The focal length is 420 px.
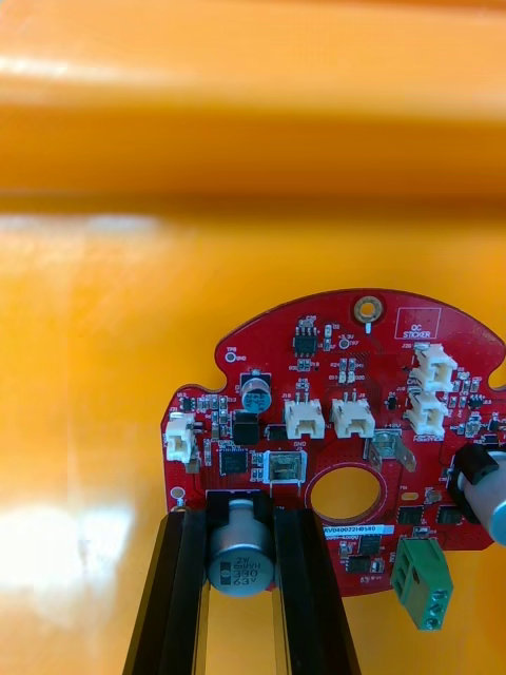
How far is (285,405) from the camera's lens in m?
0.103

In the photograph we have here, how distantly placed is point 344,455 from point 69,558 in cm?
10.1

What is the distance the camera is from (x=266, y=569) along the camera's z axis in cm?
9.4

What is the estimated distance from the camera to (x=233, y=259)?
12.5 centimetres

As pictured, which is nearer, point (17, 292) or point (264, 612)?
point (17, 292)

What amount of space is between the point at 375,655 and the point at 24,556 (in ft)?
0.461

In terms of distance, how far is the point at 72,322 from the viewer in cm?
12.3

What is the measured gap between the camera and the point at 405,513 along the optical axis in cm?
11.6

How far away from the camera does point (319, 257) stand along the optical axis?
129 millimetres

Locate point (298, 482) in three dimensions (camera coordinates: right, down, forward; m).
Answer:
(0.015, 0.042, 0.111)

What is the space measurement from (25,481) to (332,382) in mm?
103

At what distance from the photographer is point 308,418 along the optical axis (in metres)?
0.099

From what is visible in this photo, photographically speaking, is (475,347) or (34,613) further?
(34,613)

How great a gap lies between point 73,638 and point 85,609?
0.043 feet

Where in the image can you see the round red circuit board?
(337, 422)

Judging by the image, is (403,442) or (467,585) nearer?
(403,442)

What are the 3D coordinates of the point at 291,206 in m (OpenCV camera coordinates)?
(0.014, -0.036, 0.124)

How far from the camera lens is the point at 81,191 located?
114mm
